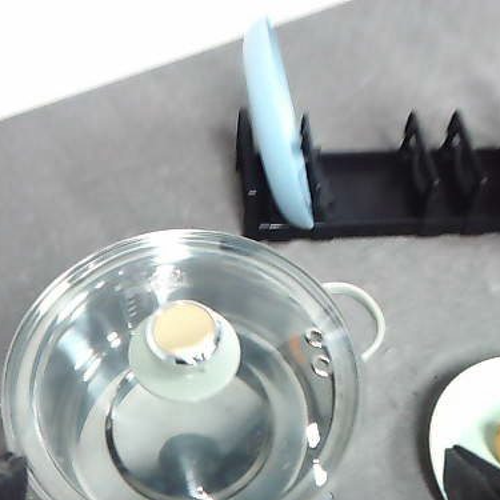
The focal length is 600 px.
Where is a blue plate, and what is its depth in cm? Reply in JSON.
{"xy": [276, 139], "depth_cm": 50.9}
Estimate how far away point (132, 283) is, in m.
0.470
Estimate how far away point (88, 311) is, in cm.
45.7
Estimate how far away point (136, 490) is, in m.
0.470
